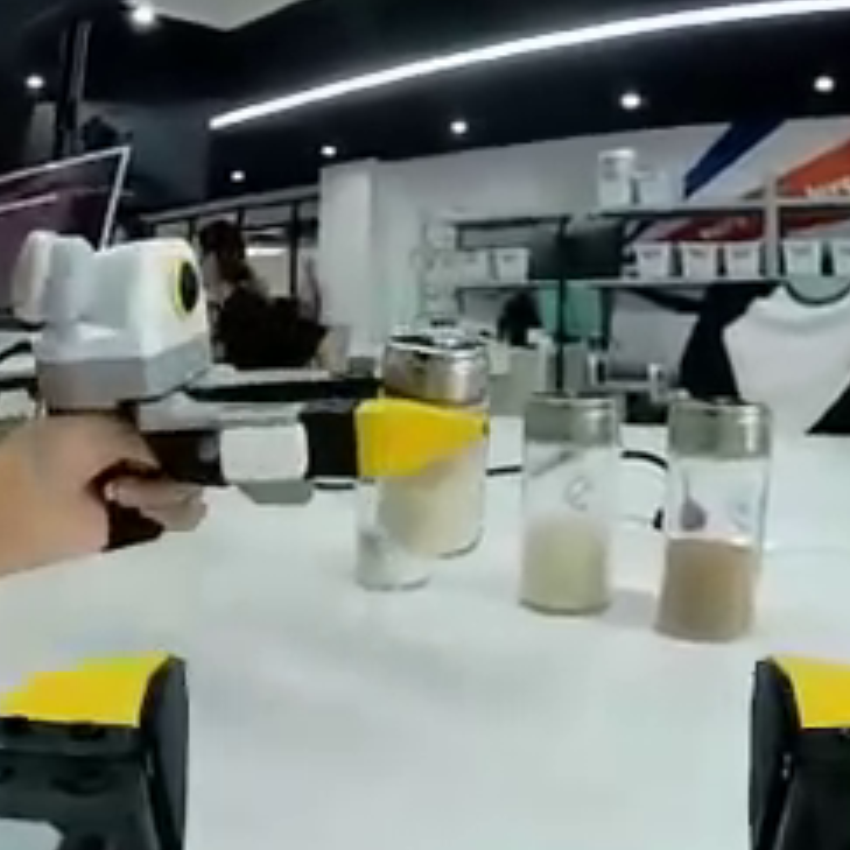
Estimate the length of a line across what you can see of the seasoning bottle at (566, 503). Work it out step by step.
Physical size ~ 5.0 cm
Edges: (521, 501), (612, 505)
Apparent size = sqrt((612 - 521)**2 + (505 - 501)**2) = 91 px
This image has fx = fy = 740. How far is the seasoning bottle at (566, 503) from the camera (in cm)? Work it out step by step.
Distance = focal length * physical size / apparent size = 740 * 5.0 / 91 = 40.7 cm
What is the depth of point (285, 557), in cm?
49.1
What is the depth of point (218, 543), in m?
0.509
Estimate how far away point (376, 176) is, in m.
6.145
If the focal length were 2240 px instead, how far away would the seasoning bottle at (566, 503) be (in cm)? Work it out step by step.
Distance = focal length * physical size / apparent size = 2240 * 5.0 / 91 = 123.1 cm
